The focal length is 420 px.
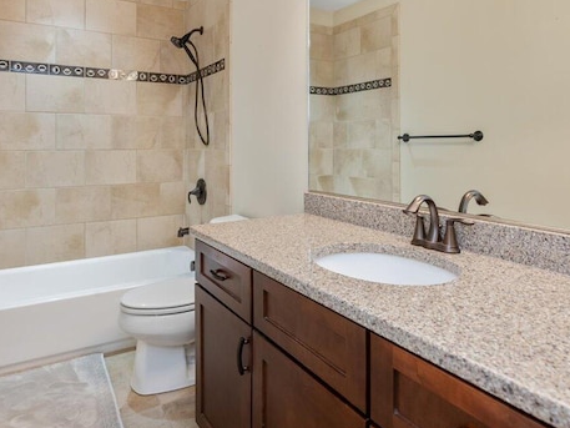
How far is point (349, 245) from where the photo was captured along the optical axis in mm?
1351

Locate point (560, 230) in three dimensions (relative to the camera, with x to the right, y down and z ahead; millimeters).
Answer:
(678, 39, 1057)

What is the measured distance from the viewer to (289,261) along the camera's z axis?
3.71 feet

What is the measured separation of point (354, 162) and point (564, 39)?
2.72 feet

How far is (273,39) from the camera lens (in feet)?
7.09

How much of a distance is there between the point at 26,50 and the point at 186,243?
1.75 m

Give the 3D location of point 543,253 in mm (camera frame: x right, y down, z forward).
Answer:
(643, 99, 1070)

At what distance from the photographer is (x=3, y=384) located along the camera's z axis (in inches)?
83.6

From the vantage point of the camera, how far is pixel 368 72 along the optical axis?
1.65 meters

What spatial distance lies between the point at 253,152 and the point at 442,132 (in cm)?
125

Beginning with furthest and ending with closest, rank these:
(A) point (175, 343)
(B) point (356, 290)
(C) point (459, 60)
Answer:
(A) point (175, 343), (C) point (459, 60), (B) point (356, 290)

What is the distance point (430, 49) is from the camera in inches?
55.2

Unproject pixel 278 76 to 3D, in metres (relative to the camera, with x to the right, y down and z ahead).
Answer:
(-0.03, -0.71, 2.14)

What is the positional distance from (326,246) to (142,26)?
261 cm

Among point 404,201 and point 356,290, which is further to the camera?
point 404,201

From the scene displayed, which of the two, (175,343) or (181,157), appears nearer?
(175,343)

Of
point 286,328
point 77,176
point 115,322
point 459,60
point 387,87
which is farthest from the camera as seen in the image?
point 77,176

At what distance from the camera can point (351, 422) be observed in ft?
2.80

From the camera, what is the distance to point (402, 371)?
2.38 ft

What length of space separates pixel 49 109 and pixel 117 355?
1710 millimetres

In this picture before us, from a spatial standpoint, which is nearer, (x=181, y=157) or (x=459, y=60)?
(x=459, y=60)

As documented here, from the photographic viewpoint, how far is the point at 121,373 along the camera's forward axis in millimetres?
2272

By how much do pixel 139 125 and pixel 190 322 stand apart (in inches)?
69.7
